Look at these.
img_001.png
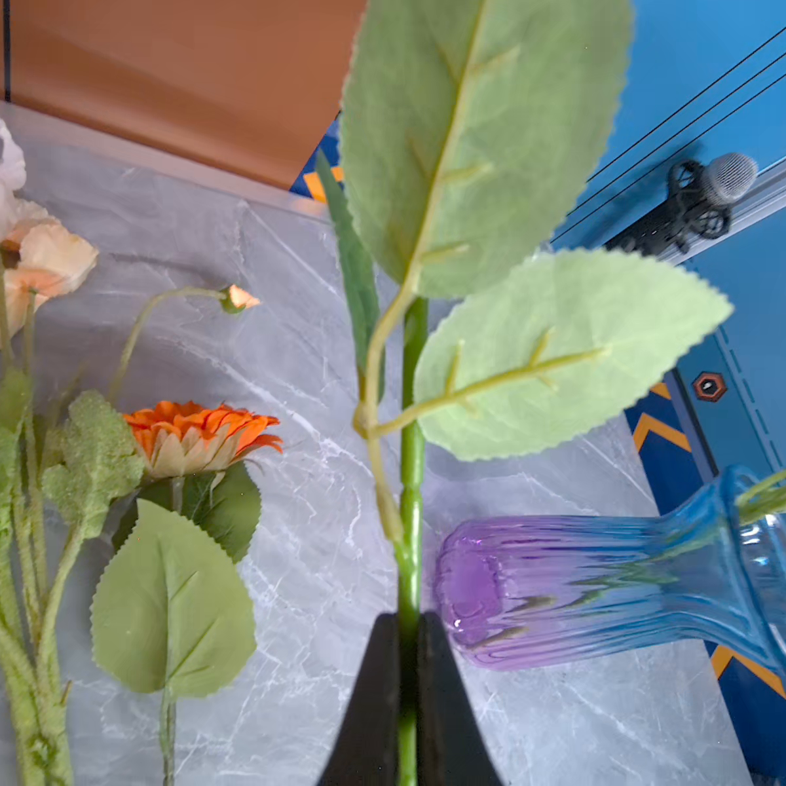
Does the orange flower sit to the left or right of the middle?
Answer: left
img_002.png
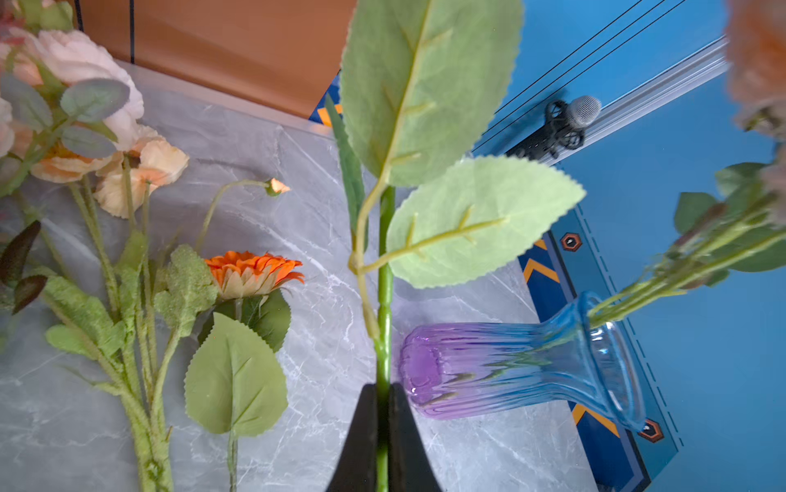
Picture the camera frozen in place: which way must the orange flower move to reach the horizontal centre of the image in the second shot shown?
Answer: right
